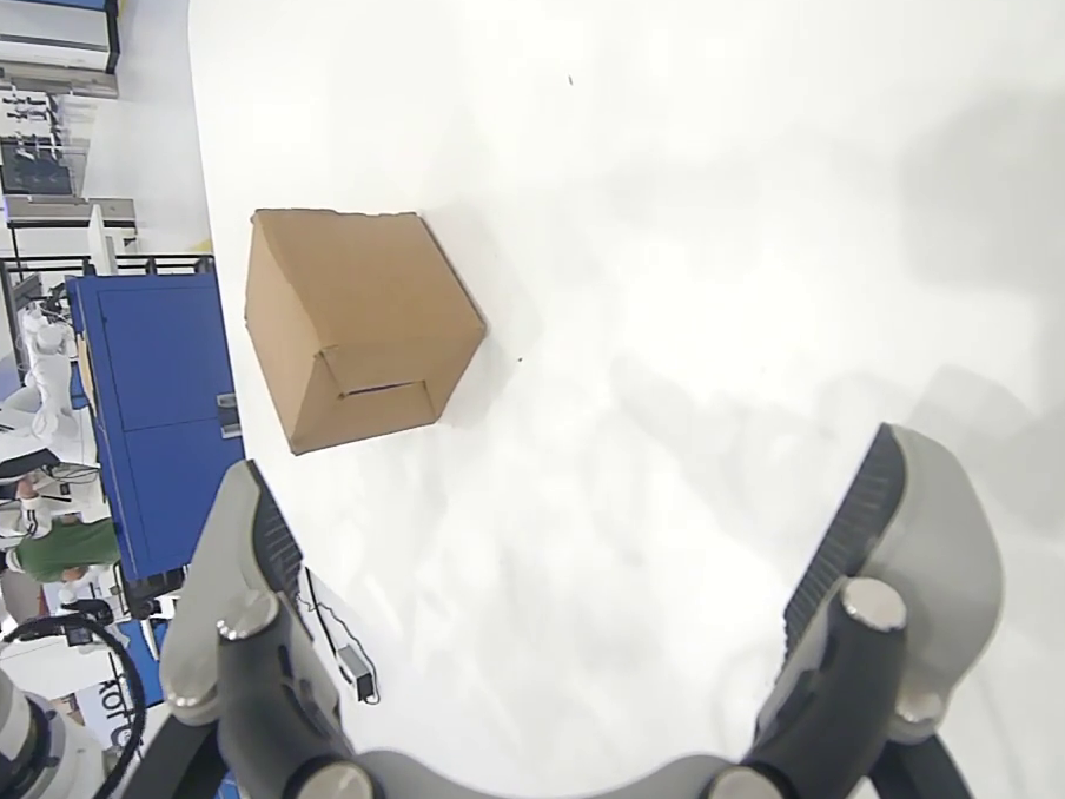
Tapping the carton at (358, 328) on its left edge sends it which way, toward the centre or away from the centre of the image? toward the centre
If this photo were flipped left-to-right, on which side would the carton at (358, 328) appear, left or right? right
